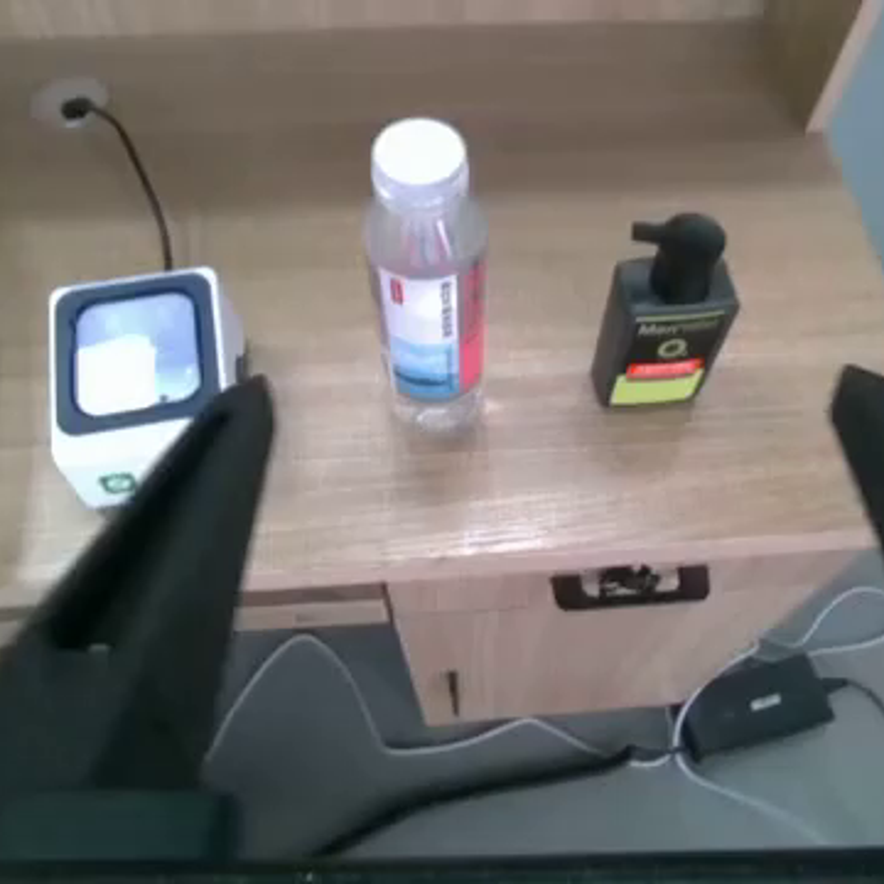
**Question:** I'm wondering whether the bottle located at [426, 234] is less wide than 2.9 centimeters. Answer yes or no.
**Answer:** No.

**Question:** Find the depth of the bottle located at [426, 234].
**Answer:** Approx. 32.2 centimeters.

